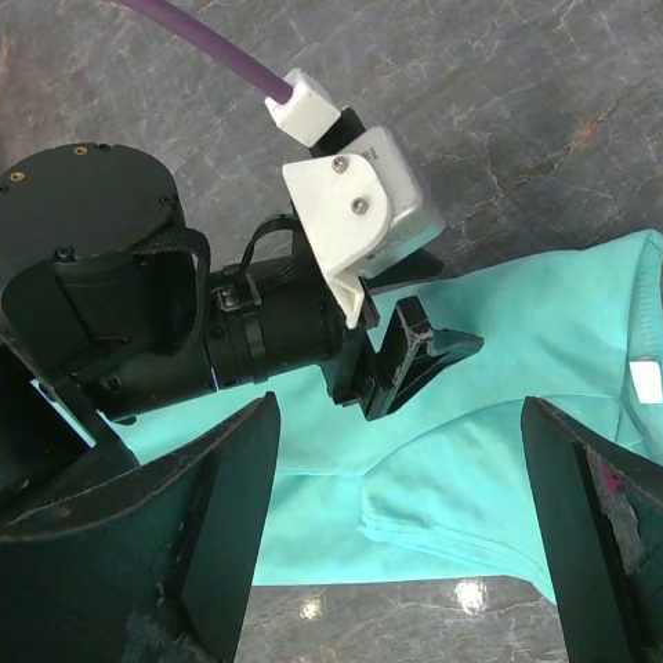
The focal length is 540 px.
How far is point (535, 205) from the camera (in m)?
0.355
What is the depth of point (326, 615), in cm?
42.4
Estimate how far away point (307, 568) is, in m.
0.404
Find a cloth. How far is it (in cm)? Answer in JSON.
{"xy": [416, 493], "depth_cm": 37.0}
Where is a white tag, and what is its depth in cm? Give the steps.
Position in the image: (644, 372)
Edge pixels: (644, 359), (649, 403)
Apparent size = √((649 − 644)² + (403 − 359)²) = 44 px
True size ≈ 2.6 cm
Distance from the camera = focal length × true size / apparent size = 540 × 2.6 / 44 = 31.9 cm
